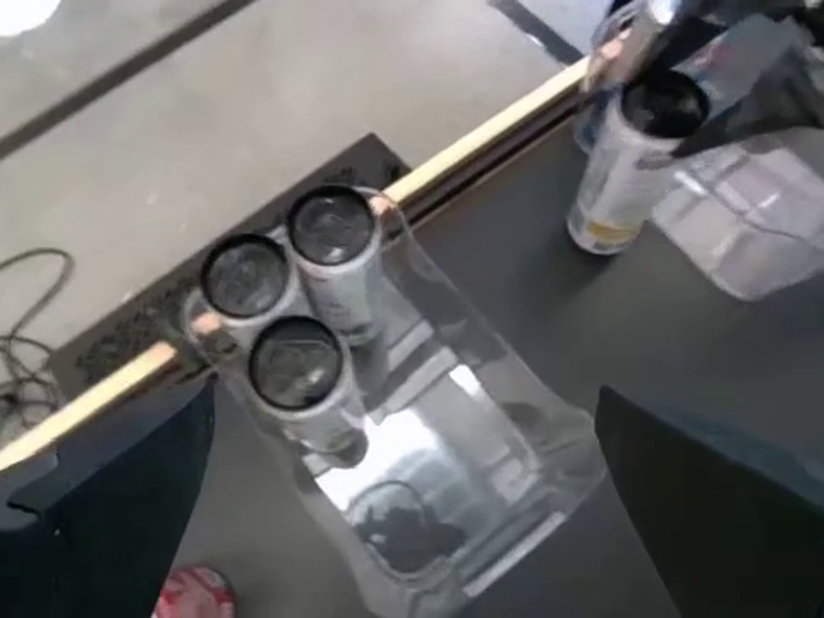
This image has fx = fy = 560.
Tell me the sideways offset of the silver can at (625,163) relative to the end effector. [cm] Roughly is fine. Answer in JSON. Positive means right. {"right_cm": 16}
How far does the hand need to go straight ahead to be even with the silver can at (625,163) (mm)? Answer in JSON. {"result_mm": 273}
